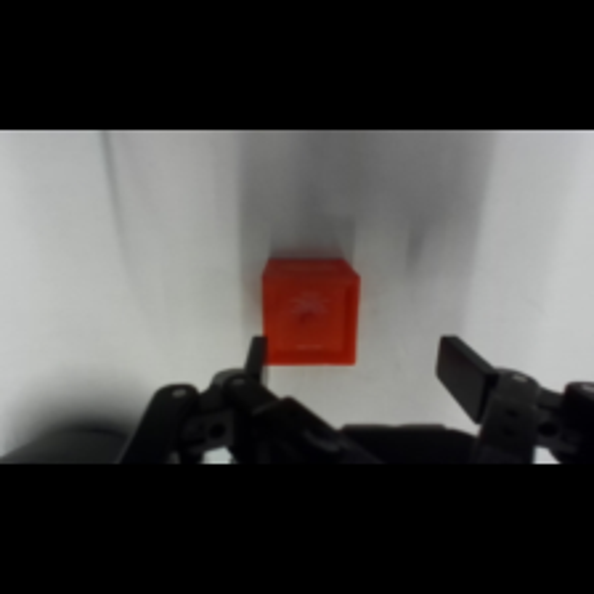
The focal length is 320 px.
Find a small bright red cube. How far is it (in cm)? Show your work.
Location: (311, 306)
Endpoints: (263, 312), (356, 312)
Span in pixels = 356 - 263 = 93 px
Actual span ≈ 5.3 cm
Depth = focal length * actual span / span in pixels = 320 * 5.3 / 93 = 18.2 cm
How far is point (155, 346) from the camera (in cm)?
23.7
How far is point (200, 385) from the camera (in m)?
0.25
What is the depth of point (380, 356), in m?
0.24
